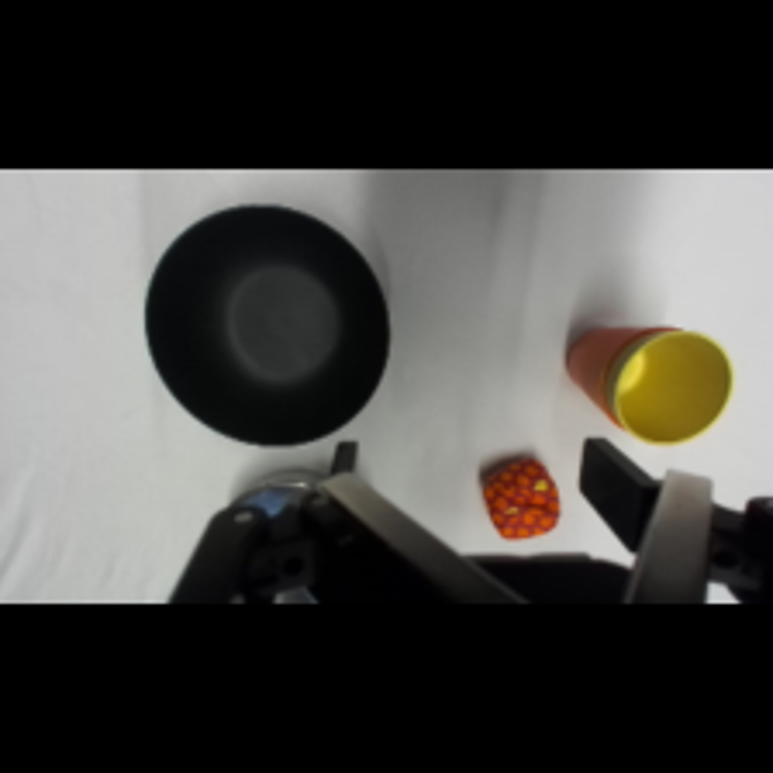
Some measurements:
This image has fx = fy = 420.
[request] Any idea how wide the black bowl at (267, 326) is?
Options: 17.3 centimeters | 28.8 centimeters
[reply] 17.3 centimeters
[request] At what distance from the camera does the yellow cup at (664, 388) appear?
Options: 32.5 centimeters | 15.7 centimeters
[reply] 32.5 centimeters
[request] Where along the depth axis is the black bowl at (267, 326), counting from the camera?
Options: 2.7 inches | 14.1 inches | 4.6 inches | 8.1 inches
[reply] 14.1 inches
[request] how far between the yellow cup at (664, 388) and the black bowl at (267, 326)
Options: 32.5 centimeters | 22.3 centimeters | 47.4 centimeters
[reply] 32.5 centimeters
